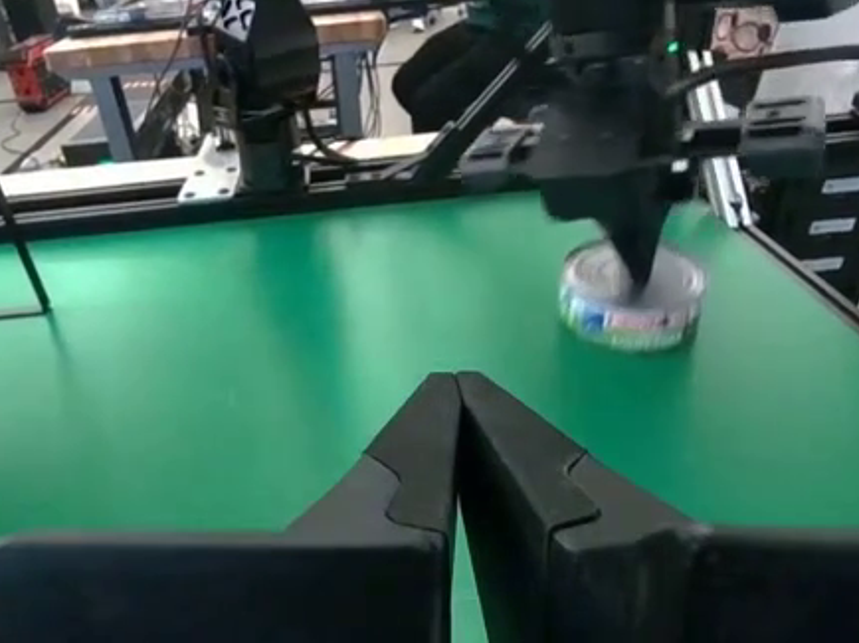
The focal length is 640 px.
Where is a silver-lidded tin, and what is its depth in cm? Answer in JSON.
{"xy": [642, 323], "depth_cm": 37.4}
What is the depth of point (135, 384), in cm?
38.9
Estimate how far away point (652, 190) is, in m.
0.31
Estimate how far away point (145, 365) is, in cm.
40.6
